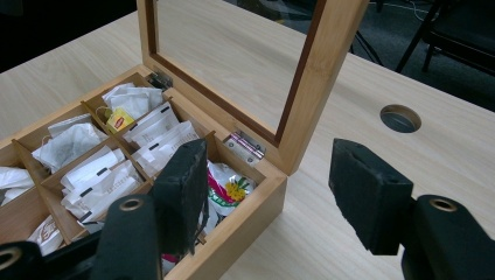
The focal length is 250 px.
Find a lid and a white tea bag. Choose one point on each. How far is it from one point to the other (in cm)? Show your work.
Lid: pixel (260, 65), depth: about 20.1 cm
White tea bag: pixel (81, 137), depth: about 25.3 cm
Difference across the image: about 18.6 cm
Depth difference = 25.3 - 20.1 = 5.2 cm
Straight-line distance = sqrt(difference across the image^2 + depth difference^2) = sqrt(18.6^2 + 5.2^2) = 19.3 cm
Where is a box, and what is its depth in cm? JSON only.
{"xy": [222, 119], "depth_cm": 24.0}
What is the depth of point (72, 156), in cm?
23.7
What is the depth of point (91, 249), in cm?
6.1
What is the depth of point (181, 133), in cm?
25.4
